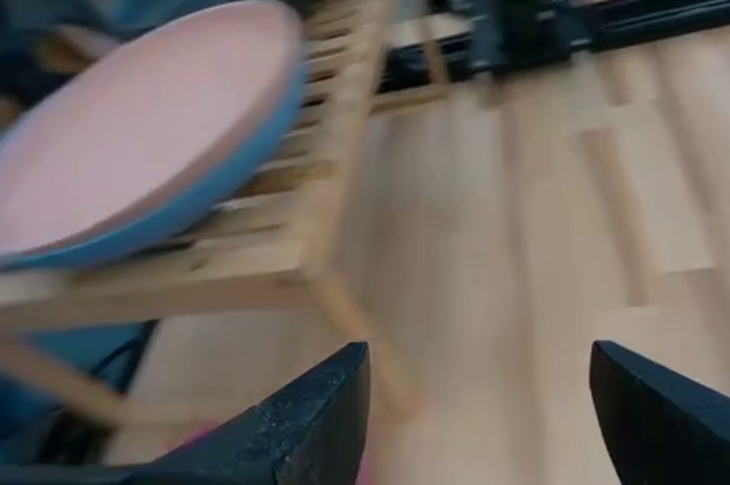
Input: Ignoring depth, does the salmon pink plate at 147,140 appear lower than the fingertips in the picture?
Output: no
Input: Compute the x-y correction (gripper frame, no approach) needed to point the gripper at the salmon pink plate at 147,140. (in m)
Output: 0.159 m left; 0.030 m up
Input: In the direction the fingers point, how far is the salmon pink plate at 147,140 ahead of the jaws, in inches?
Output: 6.6 in
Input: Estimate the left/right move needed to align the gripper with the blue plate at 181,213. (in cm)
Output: 12.2 cm left
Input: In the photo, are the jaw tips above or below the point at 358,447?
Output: above
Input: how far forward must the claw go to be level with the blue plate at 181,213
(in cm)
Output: 11.7 cm
